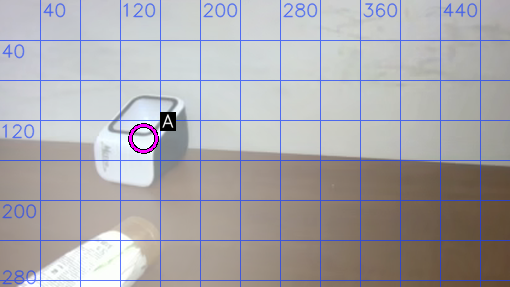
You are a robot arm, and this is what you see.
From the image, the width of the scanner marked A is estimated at 127 mm.
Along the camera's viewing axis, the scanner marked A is 509 mm out.
